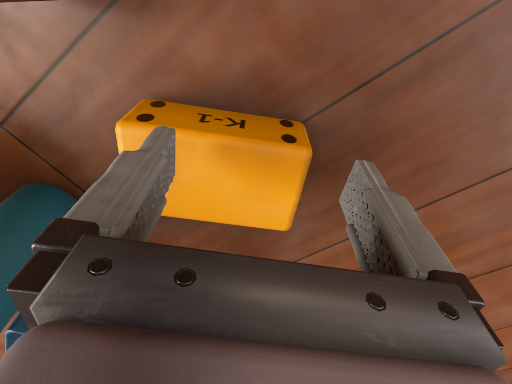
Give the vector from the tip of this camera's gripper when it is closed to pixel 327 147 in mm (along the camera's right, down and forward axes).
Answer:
(52, -21, 67)

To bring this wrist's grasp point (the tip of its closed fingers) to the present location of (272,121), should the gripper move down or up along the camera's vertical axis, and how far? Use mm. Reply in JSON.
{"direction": "up", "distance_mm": 35}

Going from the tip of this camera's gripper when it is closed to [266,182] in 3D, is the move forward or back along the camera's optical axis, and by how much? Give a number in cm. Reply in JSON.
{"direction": "forward", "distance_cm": 2.7}

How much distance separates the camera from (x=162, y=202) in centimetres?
12.9

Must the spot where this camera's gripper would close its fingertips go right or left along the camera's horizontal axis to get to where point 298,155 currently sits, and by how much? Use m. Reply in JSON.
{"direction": "right", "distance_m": 0.022}

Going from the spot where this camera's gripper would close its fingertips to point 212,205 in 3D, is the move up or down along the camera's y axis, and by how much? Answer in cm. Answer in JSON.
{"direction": "down", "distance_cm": 2.3}

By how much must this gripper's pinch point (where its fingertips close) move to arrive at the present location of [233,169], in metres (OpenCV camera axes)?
(-0.018, 0.000, 0.022)

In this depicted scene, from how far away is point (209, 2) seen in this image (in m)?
0.167

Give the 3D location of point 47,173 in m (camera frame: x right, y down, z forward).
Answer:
(-0.179, -0.016, 0.240)

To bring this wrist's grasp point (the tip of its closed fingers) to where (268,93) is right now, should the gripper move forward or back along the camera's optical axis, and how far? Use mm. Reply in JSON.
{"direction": "forward", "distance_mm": 44}

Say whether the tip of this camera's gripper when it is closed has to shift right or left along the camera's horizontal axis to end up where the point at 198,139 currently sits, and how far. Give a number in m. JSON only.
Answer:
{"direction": "left", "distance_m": 0.038}

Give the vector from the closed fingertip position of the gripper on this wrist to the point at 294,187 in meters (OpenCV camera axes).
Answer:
(0.021, 0.011, 0.029)

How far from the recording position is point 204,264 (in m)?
0.064

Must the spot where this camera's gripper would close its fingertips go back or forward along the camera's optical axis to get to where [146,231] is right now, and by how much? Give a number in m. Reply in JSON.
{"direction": "back", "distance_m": 0.041}

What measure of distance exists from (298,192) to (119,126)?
116 millimetres

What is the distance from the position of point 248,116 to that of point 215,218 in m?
0.076

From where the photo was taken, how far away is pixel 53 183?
0.808 ft

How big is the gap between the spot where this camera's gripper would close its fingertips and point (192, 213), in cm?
7.2

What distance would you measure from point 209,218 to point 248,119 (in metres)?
0.074

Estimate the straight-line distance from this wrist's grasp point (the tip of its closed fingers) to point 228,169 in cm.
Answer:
3.1
